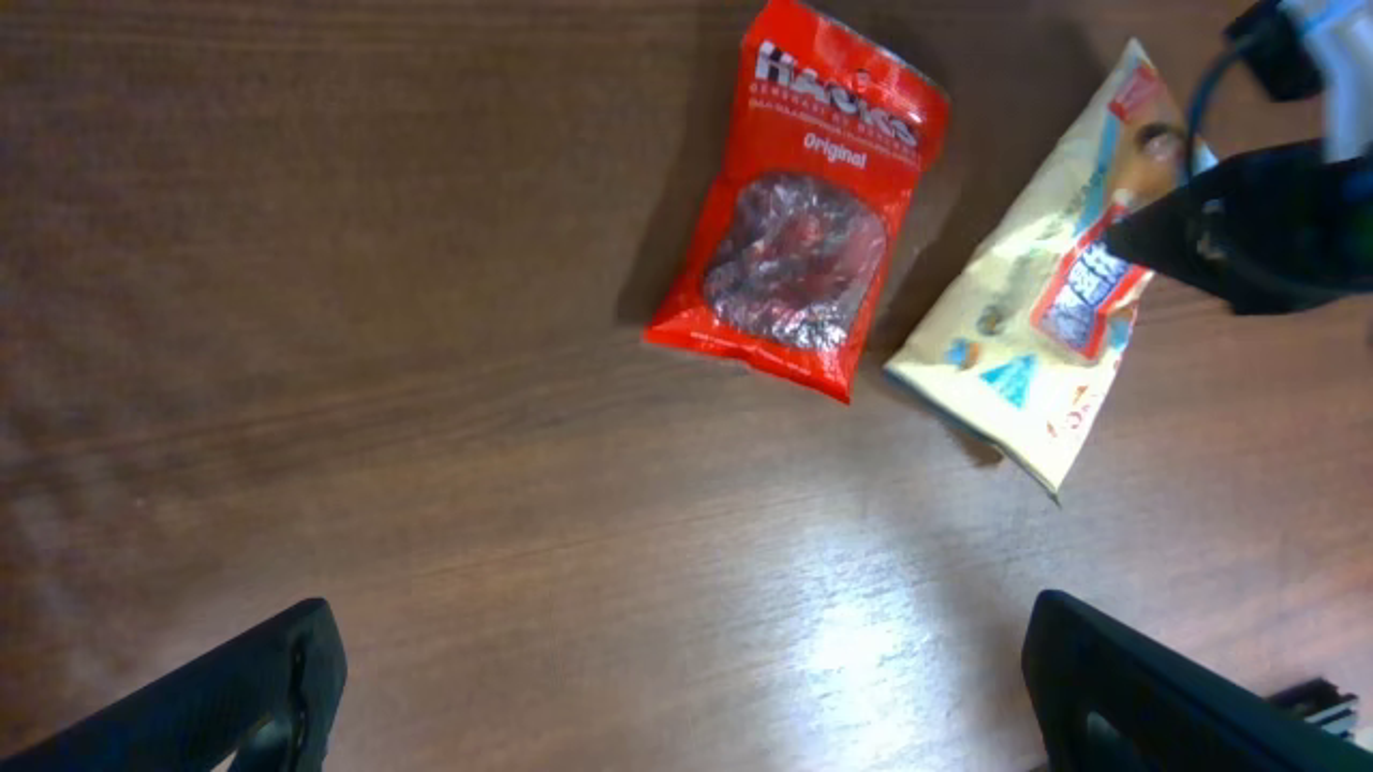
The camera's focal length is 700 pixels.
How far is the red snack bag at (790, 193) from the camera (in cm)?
32.6
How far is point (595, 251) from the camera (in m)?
0.327
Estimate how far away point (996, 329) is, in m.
0.363
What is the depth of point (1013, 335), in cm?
36.5
